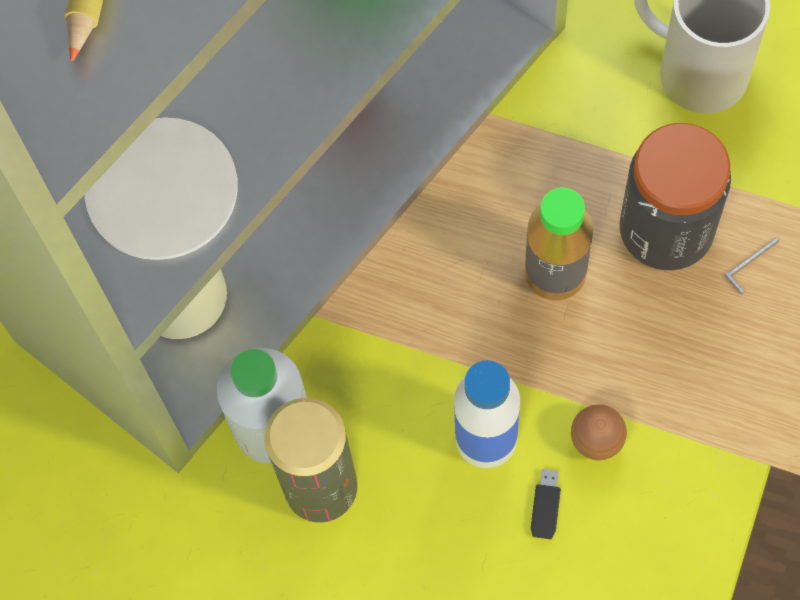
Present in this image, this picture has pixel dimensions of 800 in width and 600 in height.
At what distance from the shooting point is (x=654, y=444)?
1.284 metres

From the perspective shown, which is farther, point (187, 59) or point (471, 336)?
point (471, 336)

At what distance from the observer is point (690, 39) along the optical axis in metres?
1.288

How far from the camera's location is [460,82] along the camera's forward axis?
54.25 inches

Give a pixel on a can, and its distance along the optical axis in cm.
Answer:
(312, 459), 115.2 cm

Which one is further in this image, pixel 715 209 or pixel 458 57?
pixel 458 57

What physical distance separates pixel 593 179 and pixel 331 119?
30.1 centimetres

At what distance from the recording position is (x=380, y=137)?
4.475ft

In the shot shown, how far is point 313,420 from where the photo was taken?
1.161m

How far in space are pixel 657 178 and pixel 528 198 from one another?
0.148 metres

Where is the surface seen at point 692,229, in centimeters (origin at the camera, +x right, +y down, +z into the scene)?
(20.6, -5.0, 125.6)

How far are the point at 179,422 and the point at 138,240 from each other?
0.226 metres

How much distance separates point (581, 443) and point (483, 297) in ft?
0.469

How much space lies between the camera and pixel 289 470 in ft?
3.780

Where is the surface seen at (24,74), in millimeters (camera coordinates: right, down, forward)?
(-190, -114, 903)

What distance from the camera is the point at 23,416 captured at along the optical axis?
131.1cm

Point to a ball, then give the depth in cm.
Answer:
(598,432), 124.9 cm

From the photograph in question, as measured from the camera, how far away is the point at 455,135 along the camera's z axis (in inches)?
53.62

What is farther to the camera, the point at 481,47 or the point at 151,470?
the point at 481,47
